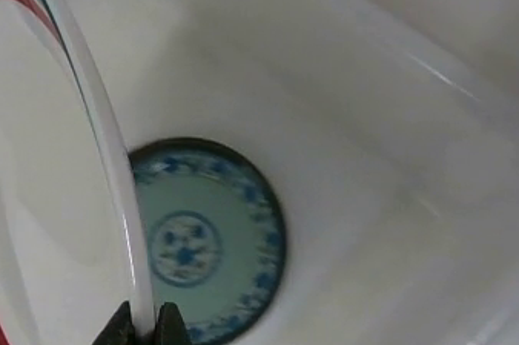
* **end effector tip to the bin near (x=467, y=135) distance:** 23.5 cm
